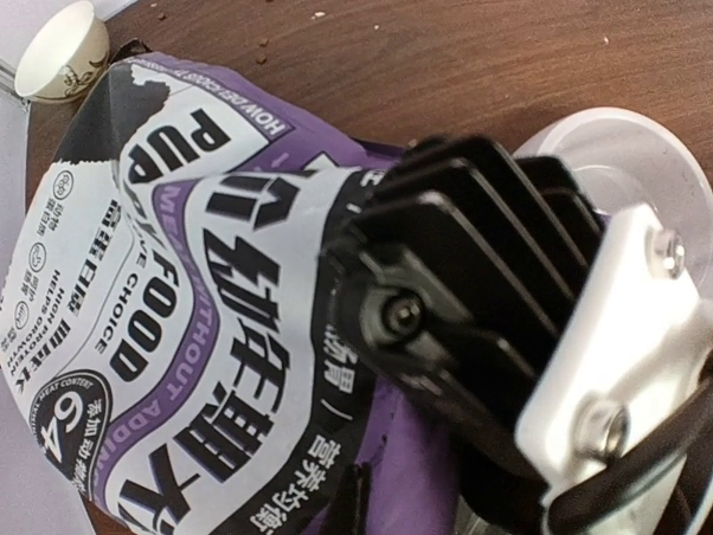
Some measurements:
<question>Based on this photo, what's the distance between the point at (565,71) and the point at (160,347)? Use mm.</question>
<answer>328mm</answer>
<question>What is the depth value of the point at (624,62)? Use mm.</question>
<answer>255mm</answer>
<question>the depth at the point at (91,365)? Use mm.</question>
<answer>138mm</answer>
<question>What is the distance between the camera and the point at (132,359)? Use mm.</question>
<answer>137mm</answer>
